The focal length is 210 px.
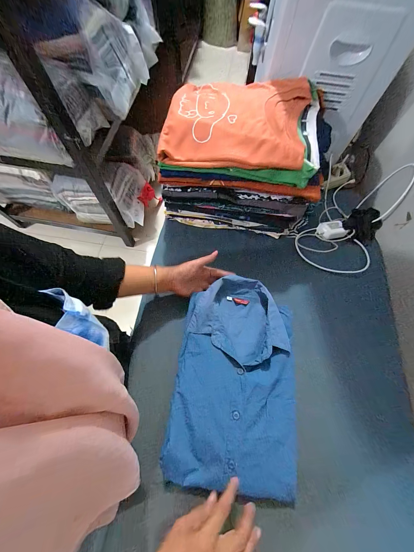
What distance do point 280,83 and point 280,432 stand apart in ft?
2.34

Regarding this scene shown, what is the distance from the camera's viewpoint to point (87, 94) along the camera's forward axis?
0.80 m

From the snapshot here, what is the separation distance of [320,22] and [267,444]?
2.560 feet

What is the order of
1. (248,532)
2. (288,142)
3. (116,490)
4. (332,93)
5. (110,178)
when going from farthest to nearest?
(110,178)
(332,93)
(288,142)
(248,532)
(116,490)

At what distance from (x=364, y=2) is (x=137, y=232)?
133.4cm

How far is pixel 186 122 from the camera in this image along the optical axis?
16.58 inches

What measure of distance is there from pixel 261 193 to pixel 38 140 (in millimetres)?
811

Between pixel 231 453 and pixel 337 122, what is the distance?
77.5 centimetres

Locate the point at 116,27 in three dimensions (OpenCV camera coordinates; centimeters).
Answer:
(-32.6, -89.7, 76.6)

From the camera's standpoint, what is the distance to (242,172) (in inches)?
16.62

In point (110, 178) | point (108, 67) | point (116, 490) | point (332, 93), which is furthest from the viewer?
point (110, 178)

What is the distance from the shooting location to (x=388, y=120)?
674mm

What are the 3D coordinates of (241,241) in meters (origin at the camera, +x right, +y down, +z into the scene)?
(0.097, -0.097, 0.592)

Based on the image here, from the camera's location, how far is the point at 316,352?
519mm

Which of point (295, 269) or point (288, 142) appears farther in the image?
point (295, 269)

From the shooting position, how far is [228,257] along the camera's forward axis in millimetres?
608

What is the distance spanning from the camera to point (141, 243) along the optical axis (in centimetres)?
149.1

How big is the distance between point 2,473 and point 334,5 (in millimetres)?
738

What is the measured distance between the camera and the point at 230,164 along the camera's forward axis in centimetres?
41.5

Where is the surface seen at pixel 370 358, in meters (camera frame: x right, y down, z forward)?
(0.368, 0.186, 0.477)

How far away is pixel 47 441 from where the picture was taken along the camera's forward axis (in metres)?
0.16

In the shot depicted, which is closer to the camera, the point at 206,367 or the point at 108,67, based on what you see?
the point at 206,367
